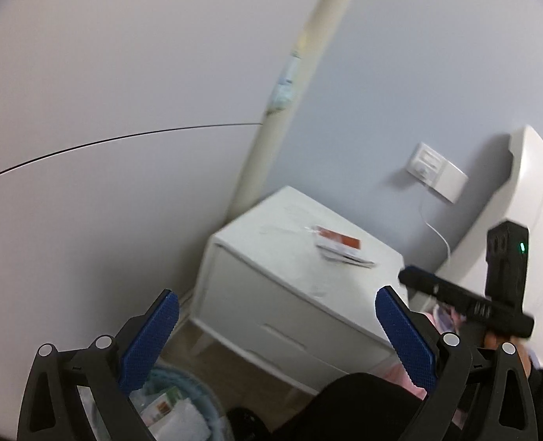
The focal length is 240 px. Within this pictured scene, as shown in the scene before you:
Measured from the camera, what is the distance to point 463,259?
497 mm

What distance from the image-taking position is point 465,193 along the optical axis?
0.53 metres

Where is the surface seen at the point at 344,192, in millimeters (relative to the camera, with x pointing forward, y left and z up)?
(679, -211, 83)

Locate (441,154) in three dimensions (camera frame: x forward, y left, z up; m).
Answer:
(0.533, -0.470, 0.184)

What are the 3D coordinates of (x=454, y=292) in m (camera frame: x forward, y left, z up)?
(0.187, -0.186, -0.072)

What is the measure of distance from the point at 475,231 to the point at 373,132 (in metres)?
0.41

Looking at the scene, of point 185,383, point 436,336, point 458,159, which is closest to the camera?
point 436,336

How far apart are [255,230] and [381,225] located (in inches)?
16.48

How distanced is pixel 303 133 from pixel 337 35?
1.094ft

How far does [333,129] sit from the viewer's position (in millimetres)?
640

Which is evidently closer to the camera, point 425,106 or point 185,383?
point 185,383

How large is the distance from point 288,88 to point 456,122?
492mm

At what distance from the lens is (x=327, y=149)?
66.4 centimetres

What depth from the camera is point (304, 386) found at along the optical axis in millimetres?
460

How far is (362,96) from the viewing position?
0.58m

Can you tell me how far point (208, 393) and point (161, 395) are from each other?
0.289 feet

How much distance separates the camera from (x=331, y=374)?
16.45 inches

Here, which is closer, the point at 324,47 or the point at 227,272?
the point at 227,272

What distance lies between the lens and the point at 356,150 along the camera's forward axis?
631 mm

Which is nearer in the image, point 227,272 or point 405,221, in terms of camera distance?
point 227,272

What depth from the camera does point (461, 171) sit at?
1.682 ft

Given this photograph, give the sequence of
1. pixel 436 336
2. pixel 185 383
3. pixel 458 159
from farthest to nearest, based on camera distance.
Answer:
pixel 458 159
pixel 185 383
pixel 436 336

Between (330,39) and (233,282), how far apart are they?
69.6 cm
